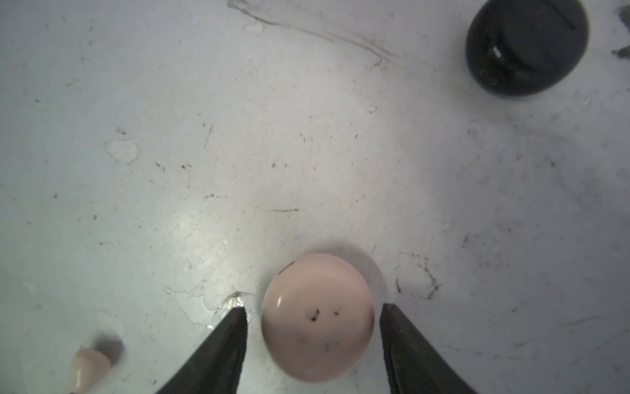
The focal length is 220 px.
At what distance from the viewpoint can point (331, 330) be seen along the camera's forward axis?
0.294 ft

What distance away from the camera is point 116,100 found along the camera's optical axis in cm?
11.9

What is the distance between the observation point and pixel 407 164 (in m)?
0.115

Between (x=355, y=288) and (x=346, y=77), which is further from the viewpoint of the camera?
(x=346, y=77)

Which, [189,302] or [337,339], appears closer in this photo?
[337,339]

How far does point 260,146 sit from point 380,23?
9.0 centimetres

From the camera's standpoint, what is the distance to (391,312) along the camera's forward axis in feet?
0.282

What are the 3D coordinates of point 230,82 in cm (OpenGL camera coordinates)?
(-4.4, 5.6, -11.9)

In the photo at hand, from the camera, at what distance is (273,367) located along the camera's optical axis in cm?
10.9

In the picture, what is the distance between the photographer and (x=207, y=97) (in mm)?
119

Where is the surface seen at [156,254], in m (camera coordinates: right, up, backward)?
(-0.080, -0.030, -0.114)

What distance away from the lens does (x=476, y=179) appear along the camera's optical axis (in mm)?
114

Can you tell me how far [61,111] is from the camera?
0.120 meters

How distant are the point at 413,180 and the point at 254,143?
0.085m

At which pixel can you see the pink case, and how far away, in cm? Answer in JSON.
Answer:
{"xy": [317, 331], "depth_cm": 8.9}

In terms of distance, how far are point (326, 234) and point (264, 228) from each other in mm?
32

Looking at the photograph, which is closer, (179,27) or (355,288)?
(355,288)

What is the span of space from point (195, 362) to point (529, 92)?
171 millimetres
